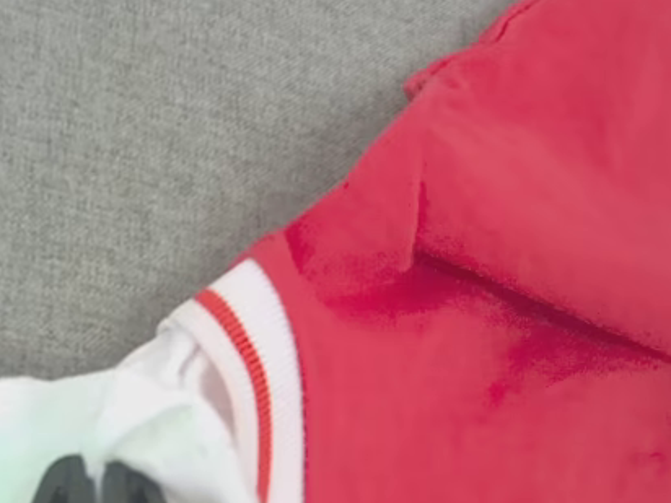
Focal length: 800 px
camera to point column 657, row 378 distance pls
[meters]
0.204 m.

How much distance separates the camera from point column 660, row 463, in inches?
7.7 in.

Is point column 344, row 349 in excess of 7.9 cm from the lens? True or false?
True.

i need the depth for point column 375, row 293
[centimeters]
16.6 cm.

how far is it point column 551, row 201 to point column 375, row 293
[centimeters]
5.0 cm.

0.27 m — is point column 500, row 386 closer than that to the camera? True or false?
True.

